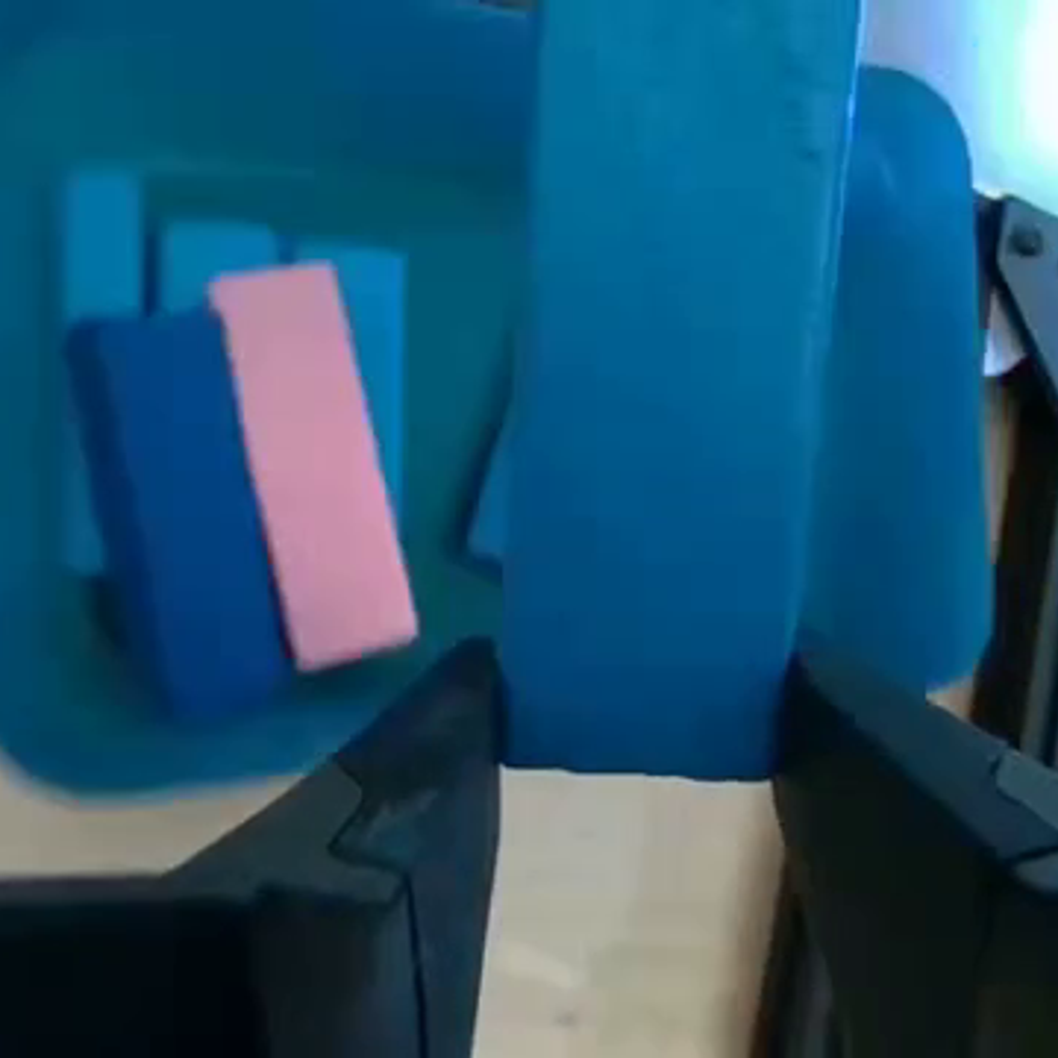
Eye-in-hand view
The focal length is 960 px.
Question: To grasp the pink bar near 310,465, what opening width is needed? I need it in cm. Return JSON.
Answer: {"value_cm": 2.6}

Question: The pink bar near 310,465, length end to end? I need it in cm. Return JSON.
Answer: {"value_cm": 7.7}

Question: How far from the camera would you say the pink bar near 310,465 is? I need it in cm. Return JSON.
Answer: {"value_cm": 18.8}

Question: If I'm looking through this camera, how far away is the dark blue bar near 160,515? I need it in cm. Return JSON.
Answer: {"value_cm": 17.3}

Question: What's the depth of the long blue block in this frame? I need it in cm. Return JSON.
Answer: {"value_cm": 9.0}

